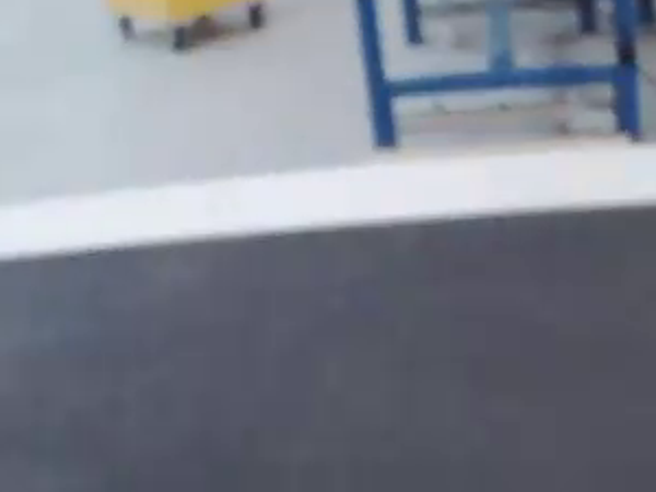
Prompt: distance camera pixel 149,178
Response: 345.9 cm

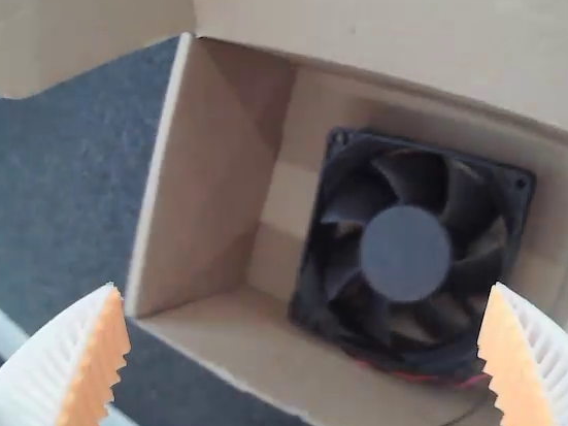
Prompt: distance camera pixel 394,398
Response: 22.6 cm

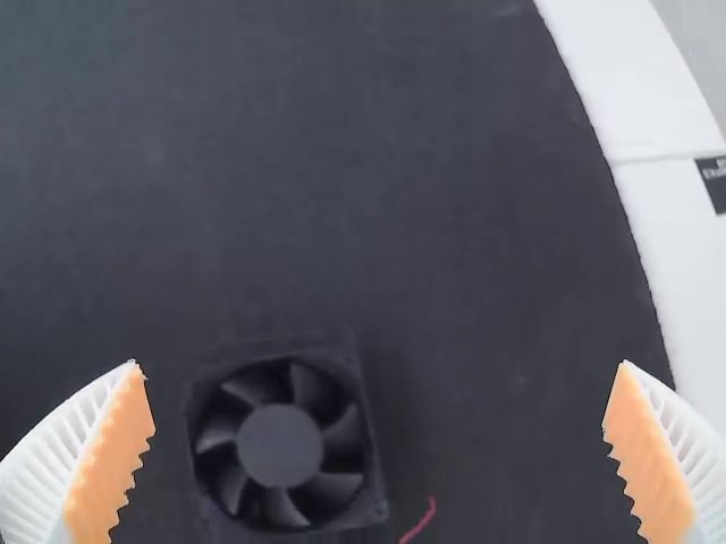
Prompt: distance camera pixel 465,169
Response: 37.5 cm

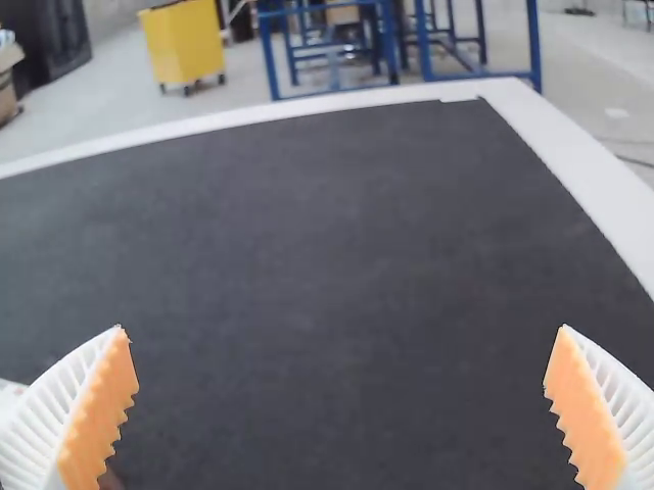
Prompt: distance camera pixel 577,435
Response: 10.6 cm

